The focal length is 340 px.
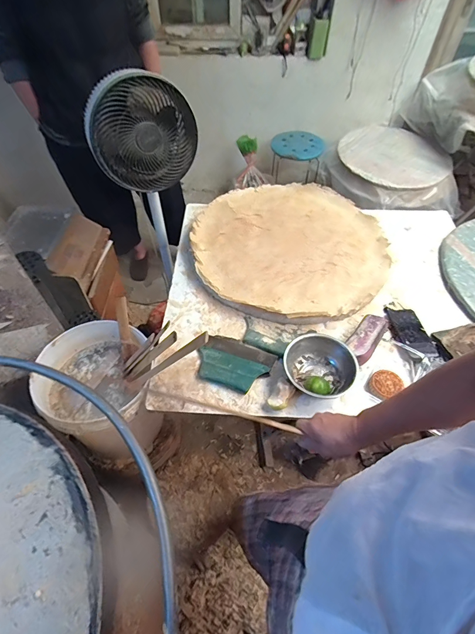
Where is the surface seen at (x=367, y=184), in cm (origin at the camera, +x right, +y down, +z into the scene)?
(70.1, -71.4, 182.8)

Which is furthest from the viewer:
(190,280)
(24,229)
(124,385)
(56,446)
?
(24,229)

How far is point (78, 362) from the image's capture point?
921mm

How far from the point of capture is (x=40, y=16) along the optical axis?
1.049 m

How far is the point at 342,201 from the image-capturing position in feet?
3.958

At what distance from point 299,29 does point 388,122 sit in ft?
2.496

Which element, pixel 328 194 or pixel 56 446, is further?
pixel 328 194

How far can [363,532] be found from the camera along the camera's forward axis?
0.807ft

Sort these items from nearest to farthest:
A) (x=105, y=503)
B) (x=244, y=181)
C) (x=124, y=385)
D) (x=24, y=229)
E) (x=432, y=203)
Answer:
(x=105, y=503), (x=124, y=385), (x=24, y=229), (x=432, y=203), (x=244, y=181)

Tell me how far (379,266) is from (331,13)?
159.2 cm

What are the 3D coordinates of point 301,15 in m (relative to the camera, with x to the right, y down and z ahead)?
(0.339, -1.606, 1.807)

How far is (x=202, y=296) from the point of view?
975 millimetres

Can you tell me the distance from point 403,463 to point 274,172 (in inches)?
89.26

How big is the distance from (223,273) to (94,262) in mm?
658

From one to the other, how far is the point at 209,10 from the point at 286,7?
411 mm

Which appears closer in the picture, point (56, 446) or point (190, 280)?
point (56, 446)

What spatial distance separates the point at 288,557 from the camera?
415 millimetres

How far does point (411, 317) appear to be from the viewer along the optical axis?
0.909 metres

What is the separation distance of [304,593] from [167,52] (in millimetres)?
2378

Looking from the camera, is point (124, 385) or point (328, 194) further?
point (328, 194)

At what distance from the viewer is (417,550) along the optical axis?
0.217 m

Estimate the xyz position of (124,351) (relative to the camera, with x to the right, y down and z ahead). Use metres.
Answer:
(-0.310, 0.096, 0.929)

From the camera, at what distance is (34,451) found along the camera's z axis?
0.531 meters
